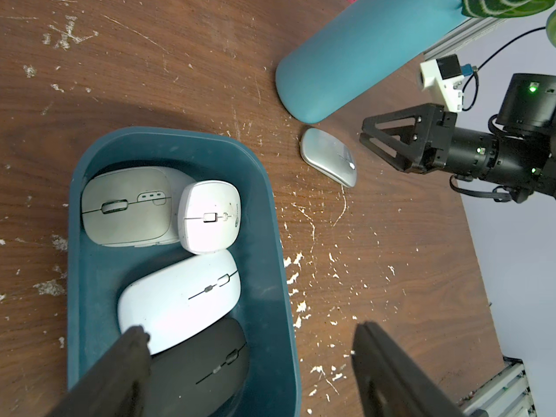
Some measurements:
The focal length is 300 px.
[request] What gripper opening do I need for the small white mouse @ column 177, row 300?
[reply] Roughly 0.056 meters.
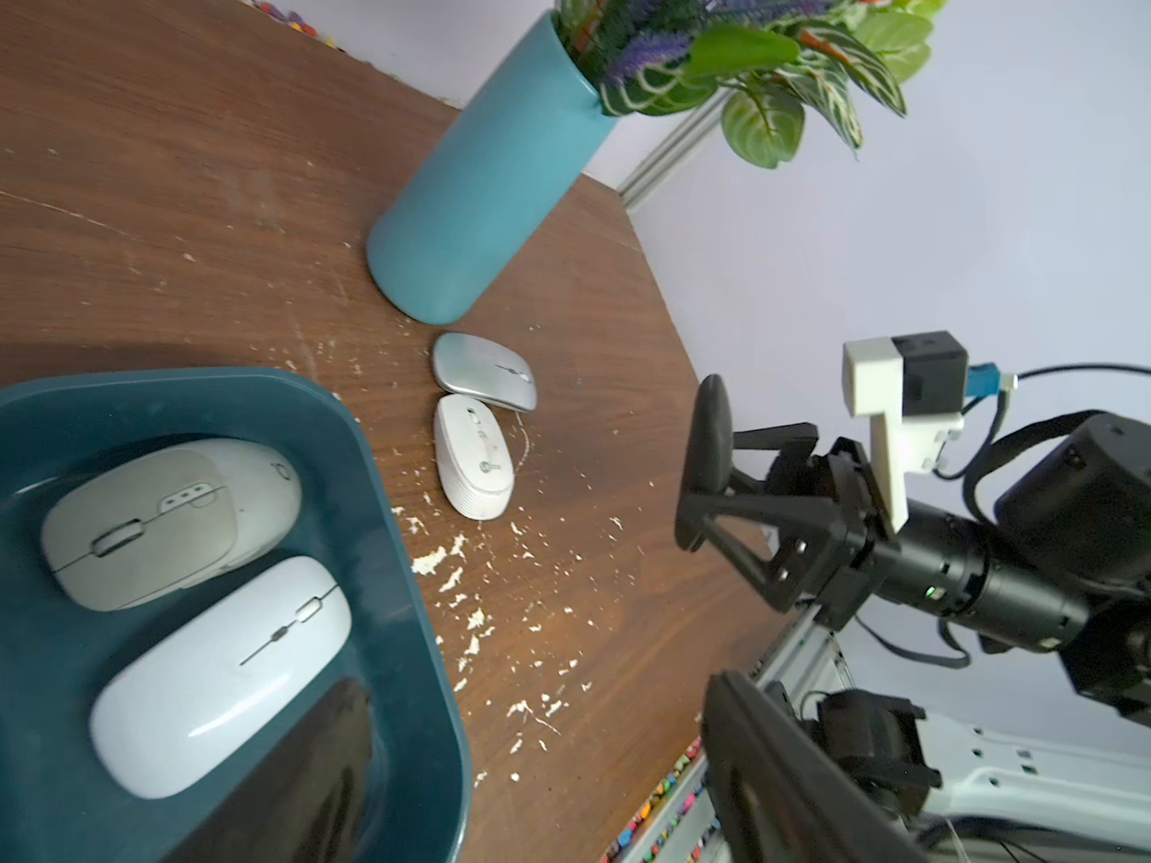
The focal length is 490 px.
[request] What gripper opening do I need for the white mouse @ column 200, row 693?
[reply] Roughly 0.054 meters.
